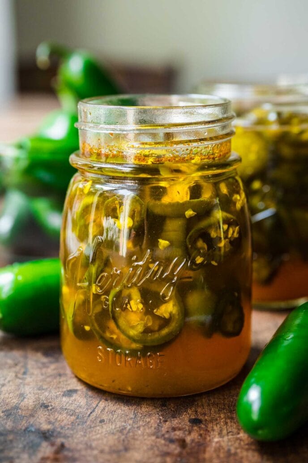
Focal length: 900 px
How far from the glass mason jar near (155, 248) is the whole green jalapeno pepper near (77, 71)?
A. 124 millimetres
B. 249 millimetres
B
The jalapeno stem near (48, 53) from the green jalapeno slice near (146, 315), distance?
A. 269 millimetres
B. 124 millimetres
A
What's the physical length of the green jalapeno slice near (146, 315)?
A. 56 millimetres
B. 16 millimetres
C. 30 millimetres
C
the glass mason jar near (155, 248), width
A. 41 millimetres
B. 75 millimetres
B
Say the depth of the whole green jalapeno pepper near (77, 71).
A. 312 millimetres
B. 568 millimetres
C. 1031 millimetres
D. 1874 millimetres
B
Camera-wise, the glass mason jar near (155, 248) or the jalapeno stem, which is closer?
A. the jalapeno stem
B. the glass mason jar
B
